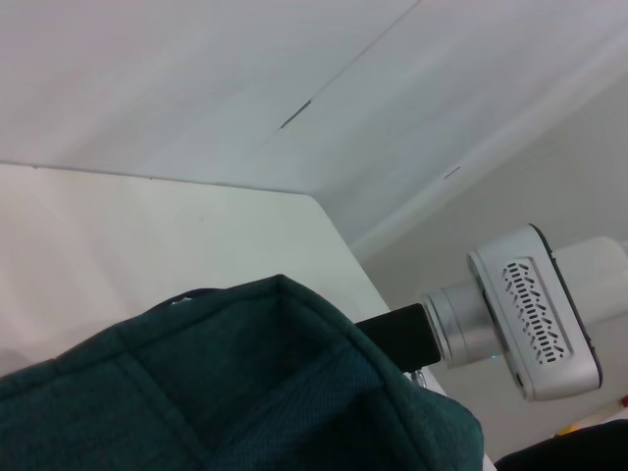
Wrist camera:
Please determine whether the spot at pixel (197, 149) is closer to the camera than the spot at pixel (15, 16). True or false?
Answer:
False.
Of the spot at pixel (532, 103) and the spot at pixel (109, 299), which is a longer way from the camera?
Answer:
The spot at pixel (532, 103).
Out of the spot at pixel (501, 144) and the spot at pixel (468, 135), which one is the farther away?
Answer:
The spot at pixel (501, 144).
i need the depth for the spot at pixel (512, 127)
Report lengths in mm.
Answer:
Approx. 1167 mm.
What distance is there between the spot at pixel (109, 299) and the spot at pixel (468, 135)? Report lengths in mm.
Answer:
Approx. 783 mm.
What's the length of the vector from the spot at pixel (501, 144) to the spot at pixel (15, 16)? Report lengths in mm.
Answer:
Approx. 1074 mm.
